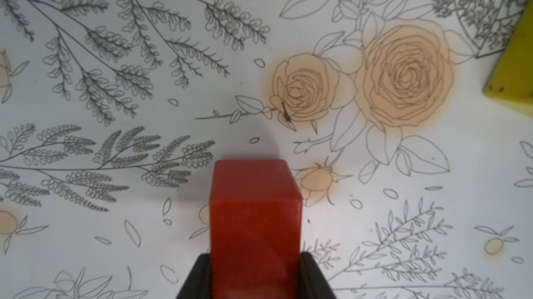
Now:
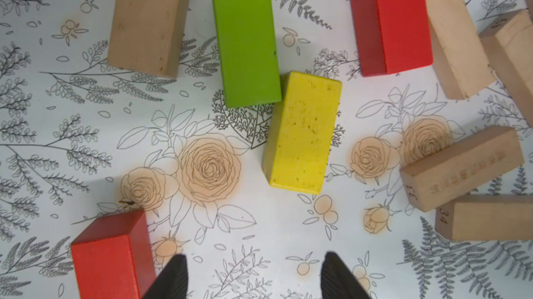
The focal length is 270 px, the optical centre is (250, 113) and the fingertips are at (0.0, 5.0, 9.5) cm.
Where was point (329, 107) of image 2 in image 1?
out of view
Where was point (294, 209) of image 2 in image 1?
[508, 162]
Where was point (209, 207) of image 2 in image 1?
[391, 134]
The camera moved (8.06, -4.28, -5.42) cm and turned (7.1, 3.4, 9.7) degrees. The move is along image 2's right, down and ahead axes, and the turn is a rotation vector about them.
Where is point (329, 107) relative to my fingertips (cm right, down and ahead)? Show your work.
Same point in image 1: out of view, so can't triangulate
Depth by eye ≈ 14.4 cm
Right of the camera = (x − centre x) × depth / focal length = (329 − 250) × 14.4 / 270 = 4.2 cm
Down from the camera = (y − centre y) × depth / focal length = (107 − 113) × 14.4 / 270 = -0.3 cm
Offset = (right, down, depth) − fingertips = (4.2, -0.3, 14.4) − (0.0, 5.0, 9.5) = (4.2, -5.3, 4.9) cm
Between the fingers? no
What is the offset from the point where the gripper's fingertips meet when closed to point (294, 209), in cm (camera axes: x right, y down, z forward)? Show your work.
Same point in image 1: (508, 162)
Lens distortion: small
With the camera's turn undone = (508, 162) rotated by (-7.1, -3.4, -9.7) degrees = (491, 152)
Shift in x = 491 − 294 = 197 px
Pixels from centre = 491 − 250 = 241 px
Depth = (focal length × move right − pixels from centre × move ahead) / shift = (270 × 8.06 − 241 × (-5.42)) / 197 = (2176.2 − (-1306.22)) / 197 = 3482.42 / 197 = 17.7 cm
Right of the camera ≈ 2.9 cm
Down from the camera ≈ 5.9 cm
Offset = (right, down, depth) − fingertips = (2.9, 5.9, 17.7) − (0.0, 5.0, 9.5) = (2.9, 0.9, 8.2) cm
Between the fingers? no
